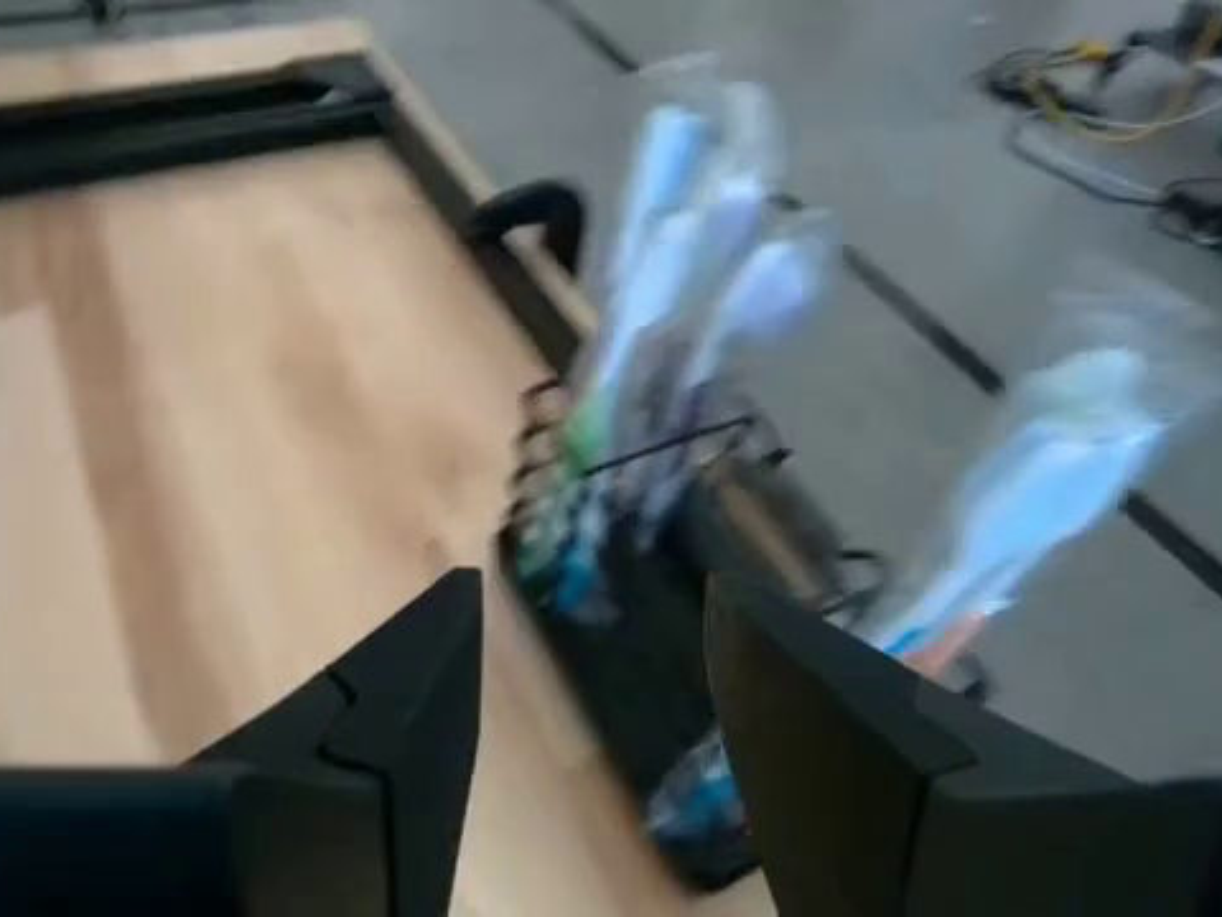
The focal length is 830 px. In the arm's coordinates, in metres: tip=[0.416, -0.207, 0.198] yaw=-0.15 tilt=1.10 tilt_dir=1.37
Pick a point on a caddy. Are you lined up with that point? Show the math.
Caddy: pixel (645, 638)
Going straight down, the gripper lands: below the picture
Error right in the picture ≈ 0.059 m
Error up in the picture ≈ 0.106 m
Picture right, in the arm's axes = (cos(yaw), sin(yaw)) = (cos(-0.15), sin(-0.15)) = (0.989, -0.149)
Picture up, in the arm's axes = (-sin(yaw), cos(yaw)) = (0.149, 0.989)
Move = error right * picture right + error up * picture up = 0.059 * (0.989, -0.149) + 0.106 * (0.149, 0.989) = (0.074, 0.096) m
Goal = tip + move = (0.416, -0.207) + (0.074, 0.096) = (0.490, -0.111) m
Length of the move = sqrt(0.074^2 + 0.096^2) = 0.121 m
Lined up (within 0.02 m)? 0.121 >= 0.02, so no
